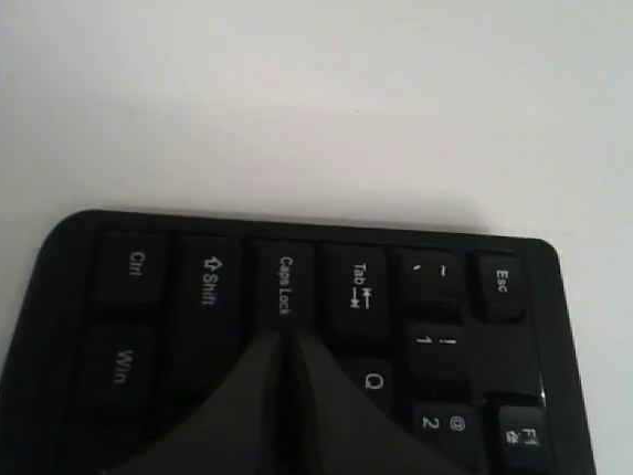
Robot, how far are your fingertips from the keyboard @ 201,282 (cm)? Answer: 3.6 cm
